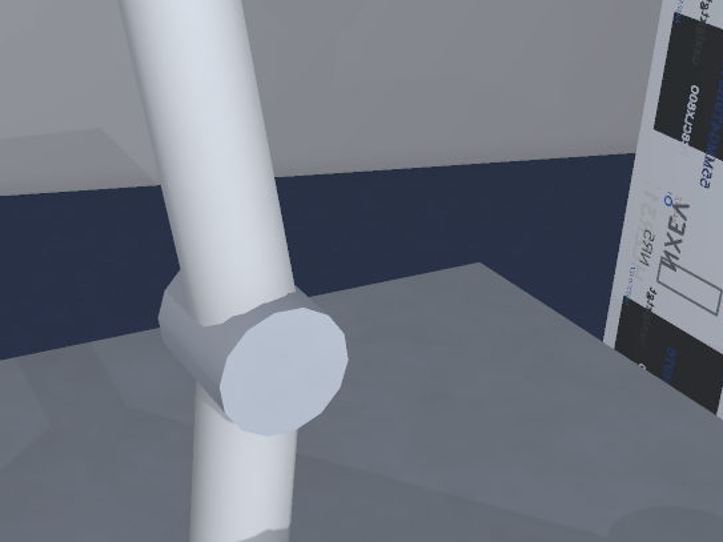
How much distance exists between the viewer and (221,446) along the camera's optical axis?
1.990 feet

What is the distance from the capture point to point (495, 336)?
3.374 feet

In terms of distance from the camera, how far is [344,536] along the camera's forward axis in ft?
2.601

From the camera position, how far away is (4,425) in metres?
0.864

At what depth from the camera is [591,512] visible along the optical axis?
83.6cm

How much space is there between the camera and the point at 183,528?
78.6cm

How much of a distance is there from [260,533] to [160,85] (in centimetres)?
21.2

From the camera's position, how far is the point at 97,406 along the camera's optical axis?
0.893 m

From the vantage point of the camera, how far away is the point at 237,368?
0.570 m

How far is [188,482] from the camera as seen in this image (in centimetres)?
82.6

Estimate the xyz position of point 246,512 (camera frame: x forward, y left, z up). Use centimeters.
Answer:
(61.9, 5.0, -10.5)

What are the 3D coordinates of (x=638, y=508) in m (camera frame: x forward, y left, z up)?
(0.844, -0.162, -0.139)

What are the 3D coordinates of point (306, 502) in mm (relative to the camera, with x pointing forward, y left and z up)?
(819, 31, -133)
